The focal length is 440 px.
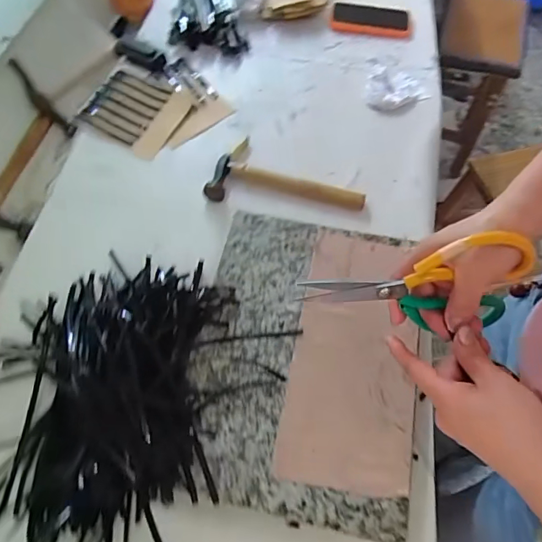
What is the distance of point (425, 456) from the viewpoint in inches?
20.52

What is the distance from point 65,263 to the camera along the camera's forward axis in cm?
67.3

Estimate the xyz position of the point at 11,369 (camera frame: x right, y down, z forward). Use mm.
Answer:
(-326, 124, 551)

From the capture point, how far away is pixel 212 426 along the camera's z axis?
1.671 ft

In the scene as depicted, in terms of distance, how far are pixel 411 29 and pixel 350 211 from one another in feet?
1.67

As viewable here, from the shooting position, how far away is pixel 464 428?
32.8 cm

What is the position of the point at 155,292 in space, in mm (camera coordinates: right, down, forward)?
(-153, 29, 578)

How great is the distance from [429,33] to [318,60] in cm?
26.5

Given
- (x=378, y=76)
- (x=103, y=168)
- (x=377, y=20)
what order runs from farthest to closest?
(x=377, y=20) > (x=378, y=76) > (x=103, y=168)

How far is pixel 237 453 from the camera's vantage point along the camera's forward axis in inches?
19.41

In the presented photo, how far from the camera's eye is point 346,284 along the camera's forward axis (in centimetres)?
38.0

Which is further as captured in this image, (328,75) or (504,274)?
(328,75)

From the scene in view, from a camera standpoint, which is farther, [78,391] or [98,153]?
[98,153]

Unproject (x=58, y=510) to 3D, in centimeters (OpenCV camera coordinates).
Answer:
(-22.9, 25.8, 47.3)

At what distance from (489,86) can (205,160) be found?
1.14 m

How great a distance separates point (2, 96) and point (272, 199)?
0.53m

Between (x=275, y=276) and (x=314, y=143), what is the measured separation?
0.28 meters

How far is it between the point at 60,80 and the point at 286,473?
0.76 metres

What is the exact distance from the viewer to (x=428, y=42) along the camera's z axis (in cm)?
90.2

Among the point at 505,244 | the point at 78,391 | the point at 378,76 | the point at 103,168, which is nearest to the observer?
the point at 505,244

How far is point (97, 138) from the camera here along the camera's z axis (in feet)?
2.43

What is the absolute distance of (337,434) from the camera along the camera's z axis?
509 mm
